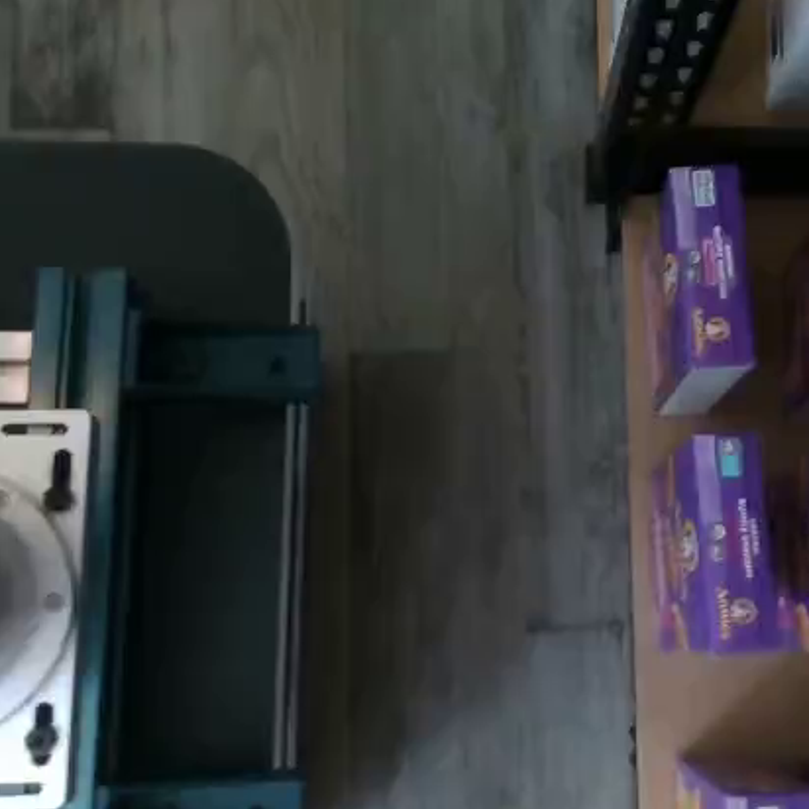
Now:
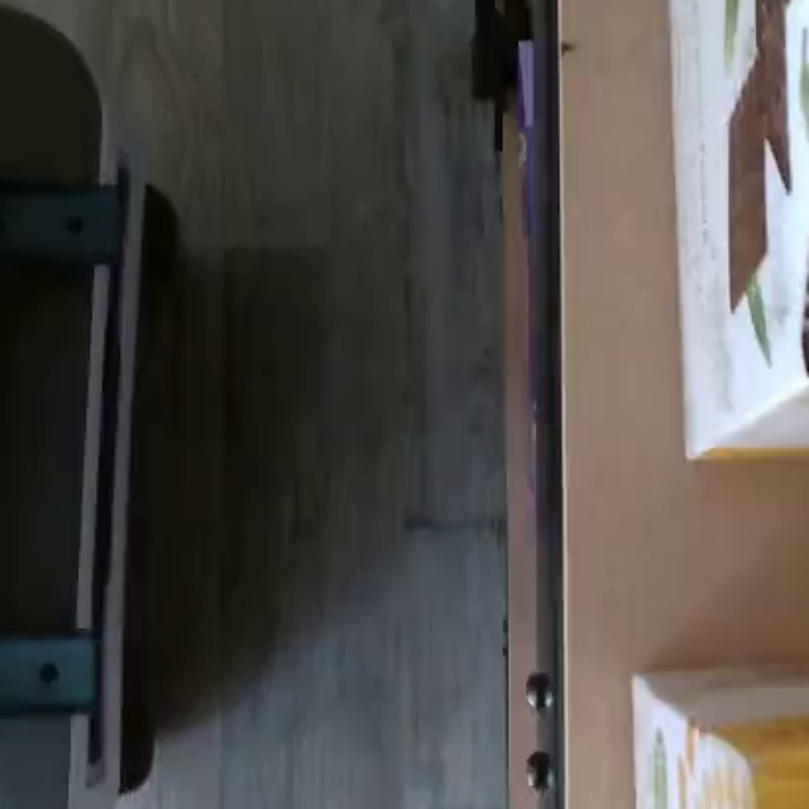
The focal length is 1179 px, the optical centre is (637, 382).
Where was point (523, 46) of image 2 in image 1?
[675, 174]
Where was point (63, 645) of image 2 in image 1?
[272, 788]
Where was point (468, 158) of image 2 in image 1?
[581, 262]
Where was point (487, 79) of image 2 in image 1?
[606, 188]
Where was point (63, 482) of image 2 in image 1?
[258, 615]
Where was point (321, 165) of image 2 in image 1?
[440, 271]
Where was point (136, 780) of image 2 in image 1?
out of view
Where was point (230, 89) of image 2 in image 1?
[352, 197]
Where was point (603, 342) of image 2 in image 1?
out of view
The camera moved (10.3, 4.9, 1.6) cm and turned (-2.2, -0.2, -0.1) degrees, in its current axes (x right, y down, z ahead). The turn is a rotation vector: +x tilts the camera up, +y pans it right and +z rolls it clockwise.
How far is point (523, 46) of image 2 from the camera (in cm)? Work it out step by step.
In image 1: (675, 174)
Lens distortion: small
Corrected for the turn = (675, 174) rotated by (2.2, 0.2, 0.1) degrees = (680, 127)
Parallax in x = 680 - 523 = 157 px
Pixels from centre = 680 - 637 = 43 px
Depth = (focal length · move right - pixels from centre · move ahead) / parallax = (1179 · 10.3 - 43 · 1.6) / 157 = (12143.7 - 68.8) / 157 = 12074.9 / 157 = 76.9 cm
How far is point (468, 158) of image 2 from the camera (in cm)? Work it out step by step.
In image 1: (581, 262)
Lens distortion: small
Corrected for the turn = (581, 262) rotated by (2.2, 0.2, 0.1) degrees = (585, 216)
Parallax in x = 585 - 468 = 117 px
Pixels from centre = 585 - 637 = -52 px
Depth = (focal length · move right - pixels from centre · move ahead) / parallax = (1179 · 10.3 - (-52) · 1.6) / 117 = (12143.7 - (-83.2)) / 117 = 12226.9 / 117 = 104.5 cm
